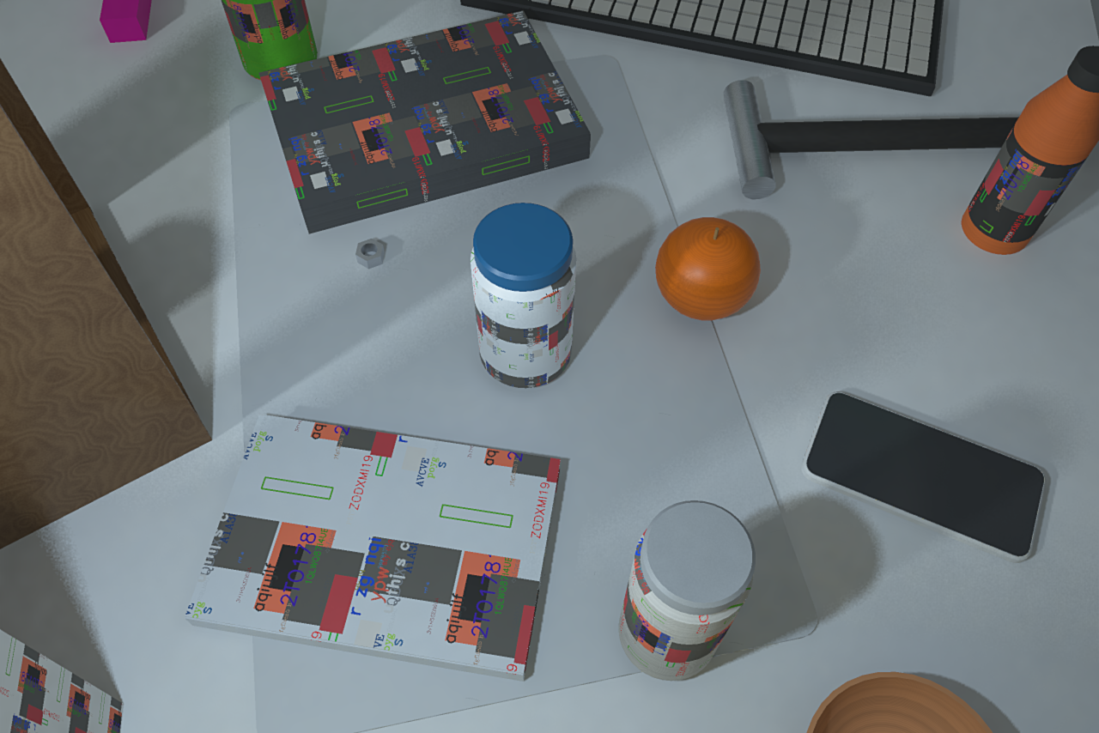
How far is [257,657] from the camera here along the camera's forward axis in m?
0.57

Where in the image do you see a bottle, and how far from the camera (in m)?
(1037,160), 0.660 m

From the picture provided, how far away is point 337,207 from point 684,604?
43.0cm

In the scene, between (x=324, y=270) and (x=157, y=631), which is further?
(x=324, y=270)

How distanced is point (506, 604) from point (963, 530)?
11.72 inches

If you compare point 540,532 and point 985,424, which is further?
point 985,424

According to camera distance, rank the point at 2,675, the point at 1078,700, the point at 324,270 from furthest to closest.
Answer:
the point at 324,270 → the point at 1078,700 → the point at 2,675

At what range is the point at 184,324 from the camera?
700mm

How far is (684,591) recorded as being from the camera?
452mm

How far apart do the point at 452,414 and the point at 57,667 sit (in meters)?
0.28

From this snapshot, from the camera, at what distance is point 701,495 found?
0.63 m

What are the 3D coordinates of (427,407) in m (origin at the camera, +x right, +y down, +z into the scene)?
(-0.085, 0.028, 0.662)

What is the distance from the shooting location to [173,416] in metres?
0.61

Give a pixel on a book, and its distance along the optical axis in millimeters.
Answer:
[381,547], 591 millimeters

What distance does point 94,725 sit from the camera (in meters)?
0.52

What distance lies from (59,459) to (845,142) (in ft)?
2.05

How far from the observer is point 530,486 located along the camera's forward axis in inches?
24.16

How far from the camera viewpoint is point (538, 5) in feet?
2.86

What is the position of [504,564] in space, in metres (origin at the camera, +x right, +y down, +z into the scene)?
(-0.028, 0.122, 0.586)
